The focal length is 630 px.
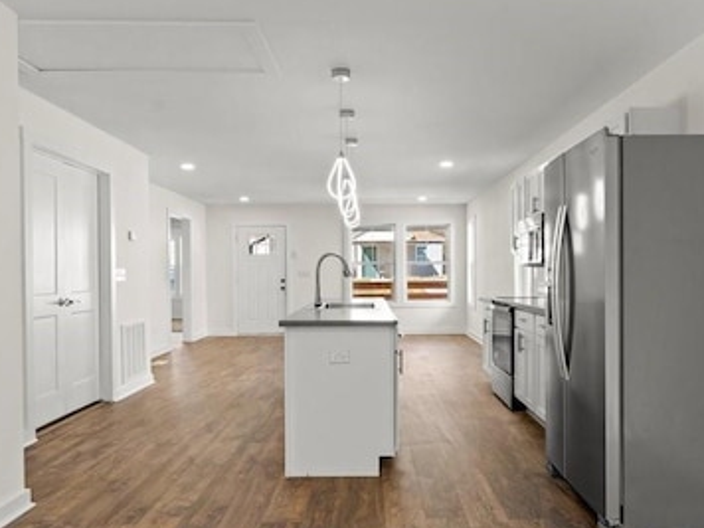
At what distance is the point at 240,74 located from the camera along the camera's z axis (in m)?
4.23

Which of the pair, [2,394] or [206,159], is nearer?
[2,394]

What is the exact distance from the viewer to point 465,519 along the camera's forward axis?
3003 mm

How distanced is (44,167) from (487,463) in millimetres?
3970

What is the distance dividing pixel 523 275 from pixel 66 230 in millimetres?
4700

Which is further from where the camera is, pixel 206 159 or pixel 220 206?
pixel 220 206

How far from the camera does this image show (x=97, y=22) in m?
3.40

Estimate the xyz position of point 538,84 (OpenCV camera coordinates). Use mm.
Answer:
(1325, -1267, 4452)

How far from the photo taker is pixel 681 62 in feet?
12.2

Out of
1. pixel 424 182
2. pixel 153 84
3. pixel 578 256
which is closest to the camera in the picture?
pixel 578 256

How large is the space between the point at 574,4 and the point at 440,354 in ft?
20.7

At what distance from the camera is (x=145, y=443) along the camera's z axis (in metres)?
4.49

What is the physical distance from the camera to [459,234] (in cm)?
1173

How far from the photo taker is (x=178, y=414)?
17.7 ft

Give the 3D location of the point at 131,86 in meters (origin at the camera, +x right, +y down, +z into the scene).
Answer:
(-1.52, -1.23, 4.51)

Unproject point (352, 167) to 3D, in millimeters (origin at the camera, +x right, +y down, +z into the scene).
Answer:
(24, -1184, 7830)

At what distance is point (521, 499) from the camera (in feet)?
10.7

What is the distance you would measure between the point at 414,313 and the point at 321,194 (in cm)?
290

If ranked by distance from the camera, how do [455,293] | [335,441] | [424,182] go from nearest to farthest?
[335,441] < [424,182] < [455,293]

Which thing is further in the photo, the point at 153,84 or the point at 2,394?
the point at 153,84

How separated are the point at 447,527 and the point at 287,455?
114cm

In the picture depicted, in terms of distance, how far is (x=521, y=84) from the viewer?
4.45 m

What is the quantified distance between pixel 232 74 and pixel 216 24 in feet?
2.75
